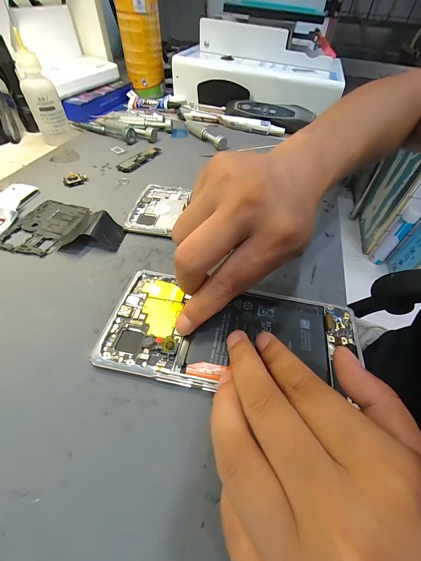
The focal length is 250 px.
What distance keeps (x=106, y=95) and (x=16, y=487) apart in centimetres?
48.8

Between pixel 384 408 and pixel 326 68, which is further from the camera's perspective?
pixel 326 68

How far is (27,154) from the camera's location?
1.033 feet

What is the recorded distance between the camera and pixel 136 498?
0.116 meters

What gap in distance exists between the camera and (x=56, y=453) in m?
0.125

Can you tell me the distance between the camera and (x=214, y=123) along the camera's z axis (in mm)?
397

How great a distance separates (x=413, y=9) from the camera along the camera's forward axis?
1.109 m

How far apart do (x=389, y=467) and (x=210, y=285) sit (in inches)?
3.92

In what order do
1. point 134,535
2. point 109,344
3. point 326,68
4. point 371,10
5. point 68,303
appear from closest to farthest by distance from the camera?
point 134,535 → point 109,344 → point 68,303 → point 326,68 → point 371,10

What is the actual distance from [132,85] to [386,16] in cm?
166.2

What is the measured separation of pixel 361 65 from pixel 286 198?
56.67 inches

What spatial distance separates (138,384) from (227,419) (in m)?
0.062

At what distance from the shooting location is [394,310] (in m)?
0.500

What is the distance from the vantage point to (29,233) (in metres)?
0.214

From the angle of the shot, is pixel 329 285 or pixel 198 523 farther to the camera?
pixel 329 285

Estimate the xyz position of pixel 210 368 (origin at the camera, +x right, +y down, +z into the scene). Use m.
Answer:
(0.001, 0.049, 0.143)

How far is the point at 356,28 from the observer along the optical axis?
124.4cm

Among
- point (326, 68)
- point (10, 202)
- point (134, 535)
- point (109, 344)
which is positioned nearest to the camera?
point (134, 535)

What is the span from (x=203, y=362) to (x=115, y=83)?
1.662 feet

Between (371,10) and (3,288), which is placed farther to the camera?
(371,10)

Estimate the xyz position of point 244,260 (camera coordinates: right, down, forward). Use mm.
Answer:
(18, -11, 127)

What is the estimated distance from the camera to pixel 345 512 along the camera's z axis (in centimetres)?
7.5

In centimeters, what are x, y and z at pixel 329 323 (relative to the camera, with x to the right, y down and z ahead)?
(8.1, 2.9, 16.3)
